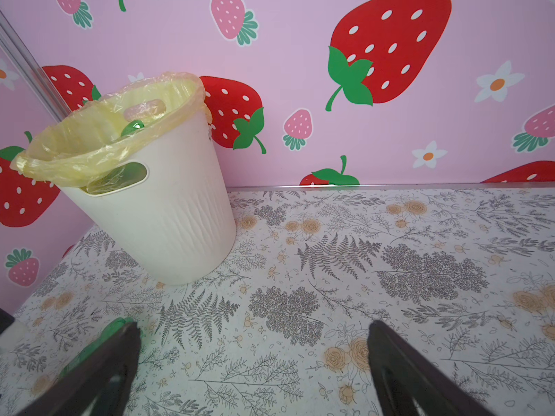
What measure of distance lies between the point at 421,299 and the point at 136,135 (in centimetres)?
46.2

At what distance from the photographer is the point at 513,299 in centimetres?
37.3

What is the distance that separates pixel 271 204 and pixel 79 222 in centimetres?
60.2

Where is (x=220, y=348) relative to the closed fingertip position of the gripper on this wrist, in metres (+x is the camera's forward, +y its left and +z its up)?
(0.278, 0.083, -0.163)

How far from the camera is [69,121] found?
1.232 feet

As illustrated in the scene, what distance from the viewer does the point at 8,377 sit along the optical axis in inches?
14.98

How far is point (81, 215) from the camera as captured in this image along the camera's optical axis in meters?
0.669

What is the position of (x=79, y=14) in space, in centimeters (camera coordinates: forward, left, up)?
(45.2, 42.7, 39.2)

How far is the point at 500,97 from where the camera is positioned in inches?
17.80

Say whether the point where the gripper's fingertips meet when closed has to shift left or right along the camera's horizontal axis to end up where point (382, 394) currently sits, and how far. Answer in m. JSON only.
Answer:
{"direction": "right", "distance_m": 0.048}

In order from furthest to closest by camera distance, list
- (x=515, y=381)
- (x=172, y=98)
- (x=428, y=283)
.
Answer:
(x=172, y=98), (x=428, y=283), (x=515, y=381)

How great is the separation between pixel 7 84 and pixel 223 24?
0.553 meters

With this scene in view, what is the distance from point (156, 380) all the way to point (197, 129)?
36.8 centimetres

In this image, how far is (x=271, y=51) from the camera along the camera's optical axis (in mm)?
455

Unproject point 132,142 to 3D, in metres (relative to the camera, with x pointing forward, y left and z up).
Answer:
(0.260, 0.173, 0.073)

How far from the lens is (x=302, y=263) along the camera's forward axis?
1.513 feet

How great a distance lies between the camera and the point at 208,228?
1.367ft

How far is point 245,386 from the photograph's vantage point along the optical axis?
334 mm

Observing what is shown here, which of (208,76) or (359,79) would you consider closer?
(359,79)

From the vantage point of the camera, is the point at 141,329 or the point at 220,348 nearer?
the point at 220,348

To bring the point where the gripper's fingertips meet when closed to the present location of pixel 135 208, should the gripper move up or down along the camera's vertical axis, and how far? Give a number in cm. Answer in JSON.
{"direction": "up", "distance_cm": 4.8}

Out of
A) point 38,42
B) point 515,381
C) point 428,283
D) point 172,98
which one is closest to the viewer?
point 515,381

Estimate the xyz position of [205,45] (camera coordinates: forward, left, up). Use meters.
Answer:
(0.463, 0.150, 0.314)

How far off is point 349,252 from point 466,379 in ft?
0.693

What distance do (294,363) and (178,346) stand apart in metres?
0.193

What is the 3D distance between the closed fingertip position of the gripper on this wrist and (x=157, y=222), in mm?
304

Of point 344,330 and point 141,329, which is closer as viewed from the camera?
point 344,330
